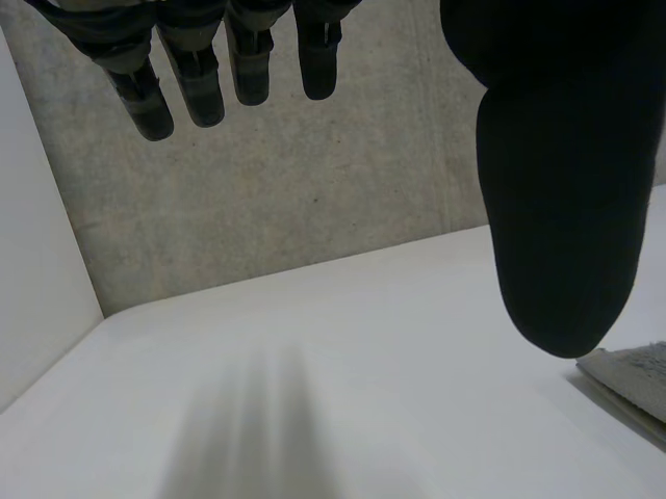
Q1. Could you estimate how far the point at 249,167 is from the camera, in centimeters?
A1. Around 61.5 cm.

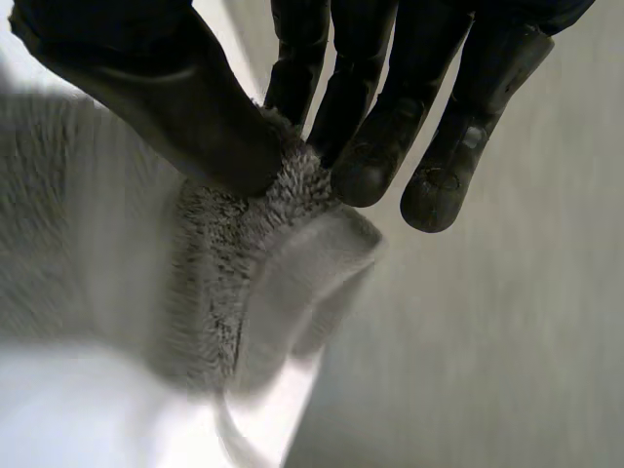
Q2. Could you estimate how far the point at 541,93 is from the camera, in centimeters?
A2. Around 50.9 cm.

